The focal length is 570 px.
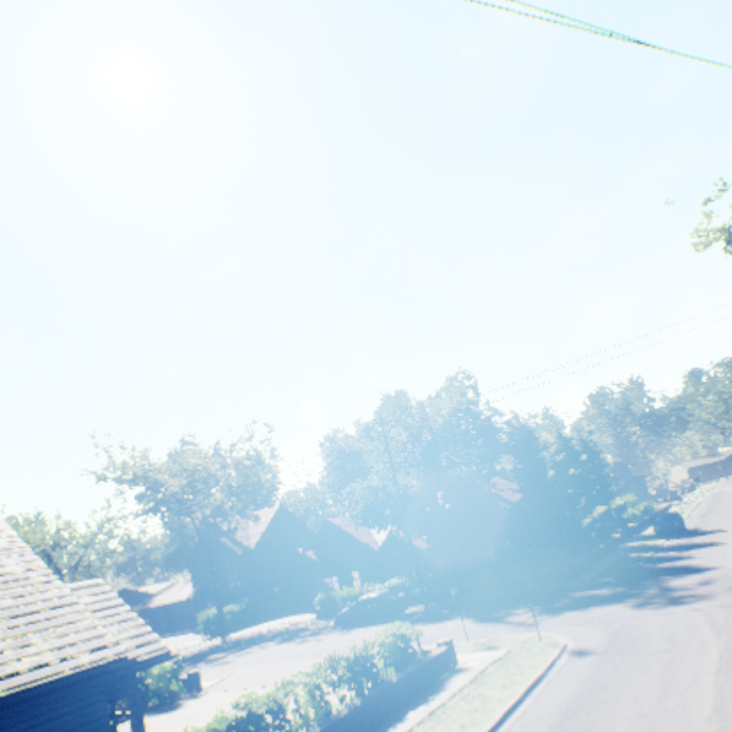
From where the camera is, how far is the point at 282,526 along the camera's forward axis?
2469 inches

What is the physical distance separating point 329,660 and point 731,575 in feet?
56.9

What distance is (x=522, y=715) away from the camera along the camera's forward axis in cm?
1222

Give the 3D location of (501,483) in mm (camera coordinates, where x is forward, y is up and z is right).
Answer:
(47907, -10542, 11804)

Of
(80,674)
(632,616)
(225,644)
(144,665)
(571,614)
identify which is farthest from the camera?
(225,644)

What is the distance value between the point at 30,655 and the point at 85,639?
117cm

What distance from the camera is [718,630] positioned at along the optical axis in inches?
586

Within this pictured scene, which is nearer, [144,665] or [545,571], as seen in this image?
[144,665]

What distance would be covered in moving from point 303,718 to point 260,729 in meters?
1.03

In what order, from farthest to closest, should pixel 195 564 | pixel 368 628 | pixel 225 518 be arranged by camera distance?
pixel 195 564 > pixel 225 518 > pixel 368 628

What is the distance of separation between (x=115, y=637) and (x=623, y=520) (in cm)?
4361

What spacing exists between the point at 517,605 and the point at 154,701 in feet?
57.3

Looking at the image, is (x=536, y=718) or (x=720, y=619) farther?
(x=720, y=619)

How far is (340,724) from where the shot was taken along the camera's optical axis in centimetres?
1282

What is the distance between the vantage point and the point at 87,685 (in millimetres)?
11657

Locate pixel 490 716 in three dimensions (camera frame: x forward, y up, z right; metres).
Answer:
(12.28, -8.23, 2.91)

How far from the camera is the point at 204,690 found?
24.3 m

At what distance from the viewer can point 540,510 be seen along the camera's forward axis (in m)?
34.2

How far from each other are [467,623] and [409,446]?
18274mm

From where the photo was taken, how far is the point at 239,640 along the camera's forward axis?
39526 millimetres

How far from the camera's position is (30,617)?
1252 centimetres

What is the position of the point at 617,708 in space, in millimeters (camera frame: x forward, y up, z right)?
(11260, -7405, 5422)

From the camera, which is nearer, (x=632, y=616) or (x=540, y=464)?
(x=632, y=616)
